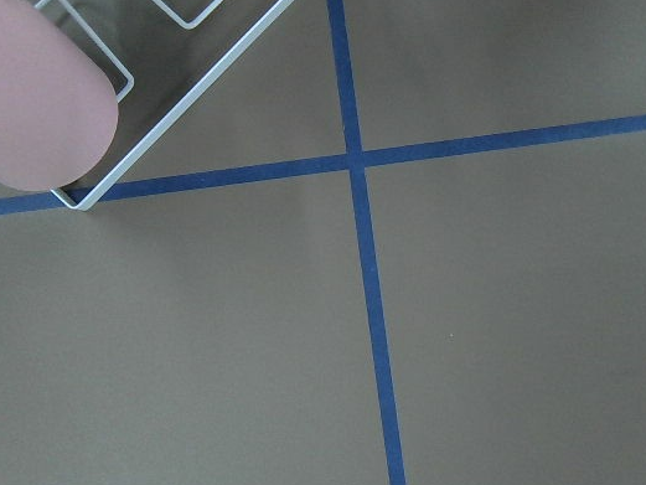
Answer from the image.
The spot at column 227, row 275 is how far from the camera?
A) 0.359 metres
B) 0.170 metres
A) 0.359 metres
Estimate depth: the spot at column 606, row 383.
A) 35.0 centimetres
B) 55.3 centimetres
A) 35.0 centimetres
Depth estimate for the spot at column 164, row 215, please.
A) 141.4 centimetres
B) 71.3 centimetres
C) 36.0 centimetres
C) 36.0 centimetres
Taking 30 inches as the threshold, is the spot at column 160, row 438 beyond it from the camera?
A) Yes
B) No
B) No
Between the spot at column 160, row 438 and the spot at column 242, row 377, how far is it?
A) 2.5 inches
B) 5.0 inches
A) 2.5 inches
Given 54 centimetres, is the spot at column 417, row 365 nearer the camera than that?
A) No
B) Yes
B) Yes
